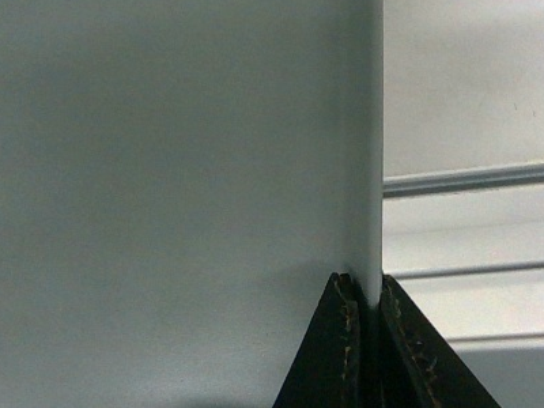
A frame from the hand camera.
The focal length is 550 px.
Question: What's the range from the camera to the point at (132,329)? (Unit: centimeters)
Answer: Somewhere near 11.7 centimeters.

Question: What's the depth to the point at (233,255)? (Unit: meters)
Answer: It's 0.114 meters away.

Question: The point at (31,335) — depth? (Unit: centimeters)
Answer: That's 12.4 centimeters.

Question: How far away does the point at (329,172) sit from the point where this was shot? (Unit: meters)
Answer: That's 0.110 meters.

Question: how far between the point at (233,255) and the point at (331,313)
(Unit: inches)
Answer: It's about 1.4 inches.

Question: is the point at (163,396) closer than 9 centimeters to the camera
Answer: nope

